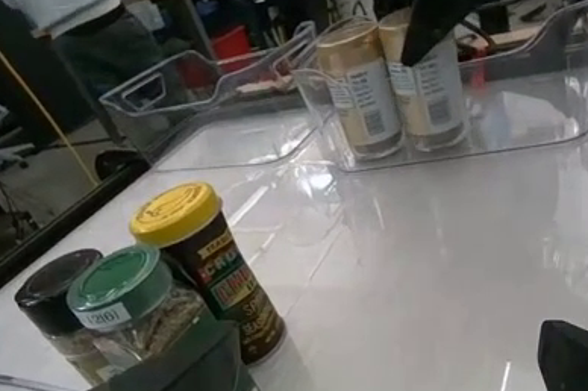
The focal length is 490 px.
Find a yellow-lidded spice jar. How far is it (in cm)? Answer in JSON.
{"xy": [179, 222], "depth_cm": 24.9}
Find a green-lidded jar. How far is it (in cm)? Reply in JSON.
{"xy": [146, 311], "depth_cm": 21.2}
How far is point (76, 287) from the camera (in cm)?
21.6
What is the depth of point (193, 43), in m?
3.152
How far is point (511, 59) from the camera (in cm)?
38.1
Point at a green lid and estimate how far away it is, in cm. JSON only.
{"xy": [118, 290], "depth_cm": 20.6}
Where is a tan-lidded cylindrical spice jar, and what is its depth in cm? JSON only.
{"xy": [347, 47], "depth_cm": 41.7}
